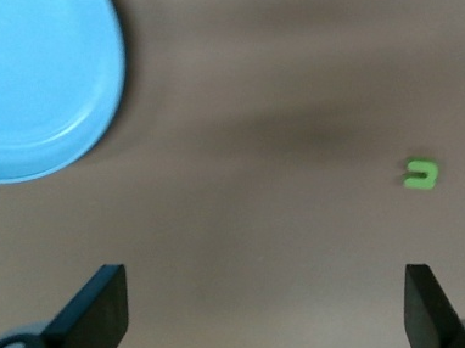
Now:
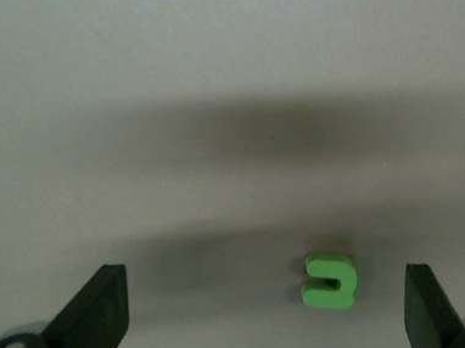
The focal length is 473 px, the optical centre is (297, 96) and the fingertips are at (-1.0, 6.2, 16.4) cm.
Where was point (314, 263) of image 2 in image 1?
[413, 163]
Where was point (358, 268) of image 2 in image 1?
[438, 165]
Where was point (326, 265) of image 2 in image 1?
[420, 164]
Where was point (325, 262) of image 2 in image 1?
[419, 162]
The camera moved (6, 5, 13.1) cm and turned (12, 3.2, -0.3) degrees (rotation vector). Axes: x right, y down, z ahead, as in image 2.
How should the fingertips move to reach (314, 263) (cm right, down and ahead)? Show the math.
Same point in image 1: (413, 163)
Lens distortion: small
With the camera's turn undone = (413, 163) rotated by (-12, -3.2, 0.3) degrees = (390, 268)
Shift in x = 390 − 314 = 76 px
Pixels from centre = 390 − 297 = 93 px
Depth = (focal length × move right − pixels from centre × move ahead) / shift = (473 × 6 − 93 × 13.1) / 76 = (2838 − 1218.3) / 76 = 1619.7 / 76 = 21.3 cm
Right of the camera = (x − centre x) × depth / focal length = (314 − 297) × 21.3 / 473 = 0.8 cm
Down from the camera = (y − centre y) × depth / focal length = (263 − 96) × 21.3 / 473 = 7.5 cm
Offset = (right, down, depth) − fingertips = (0.8, 7.5, 21.3) − (-1.0, 6.2, 16.4) = (1.8, 1.3, 4.9) cm
Is that point where the fingertips would close? no
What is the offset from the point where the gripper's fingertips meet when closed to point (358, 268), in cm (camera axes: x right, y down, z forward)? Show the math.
Same point in image 1: (438, 165)
Lens distortion: small
With the camera's turn undone = (438, 165) rotated by (-12, -3.2, 0.3) degrees = (416, 270)
Shift in x = 416 − 358 = 58 px
Pixels from centre = 416 − 297 = 119 px
Depth = (focal length × move right − pixels from centre × move ahead) / shift = (473 × 6 − 119 × 13.1) / 58 = (2838 − 1558.9) / 58 = 1279.1 / 58 = 22.1 cm
Right of the camera = (x − centre x) × depth / focal length = (358 − 297) × 22.1 / 473 = 2.9 cm
Down from the camera = (y − centre y) × depth / focal length = (268 − 96) × 22.1 / 473 = 8.0 cm
Offset = (right, down, depth) − fingertips = (2.9, 8.0, 22.1) − (-1.0, 6.2, 16.4) = (3.9, 1.8, 5.7) cm
Is that point where the fingertips would close? no
